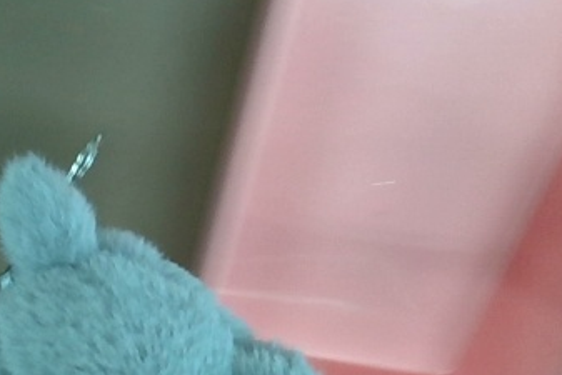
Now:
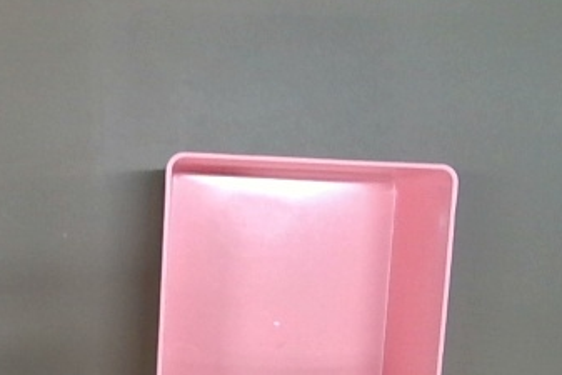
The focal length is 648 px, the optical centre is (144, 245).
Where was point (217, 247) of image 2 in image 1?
[334, 59]
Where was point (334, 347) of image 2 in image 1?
[454, 223]
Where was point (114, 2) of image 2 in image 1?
out of view
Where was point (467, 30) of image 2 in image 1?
out of view
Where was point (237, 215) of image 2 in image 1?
[377, 14]
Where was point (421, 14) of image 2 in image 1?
out of view
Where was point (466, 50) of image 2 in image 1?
out of view
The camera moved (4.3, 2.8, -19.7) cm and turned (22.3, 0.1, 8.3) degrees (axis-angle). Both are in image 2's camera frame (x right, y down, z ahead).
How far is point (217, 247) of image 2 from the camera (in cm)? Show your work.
Same point in image 1: (334, 59)
Lens distortion: small
Corrected for the turn = (334, 59) rotated by (-22.3, -0.1, -8.3) degrees = (315, 291)
Disparity in x = 315 - 217 = 98 px
Pixels from centre = 315 - 144 = 171 px
Depth = (focal length · move right - pixels from centre · move ahead) / disparity = (648 · 4.3 - 171 · (-19.7)) / 98 = (2786.4 - (-3368.7)) / 98 = 6155.1 / 98 = 62.8 cm
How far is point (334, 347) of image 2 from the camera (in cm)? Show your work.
Same point in image 1: (454, 223)
Lens distortion: small
Corrected for the turn = (454, 223) rotated by (-22.3, -0.1, -8.3) degrees = (481, 436)
Disparity in x = 481 - 334 = 147 px
Pixels from centre = 481 - 144 = 337 px
Depth = (focal length · move right - pixels from centre · move ahead) / disparity = (648 · 4.3 - 337 · (-19.7)) / 147 = (2786.4 - (-6638.9)) / 147 = 9425.3 / 147 = 64.1 cm
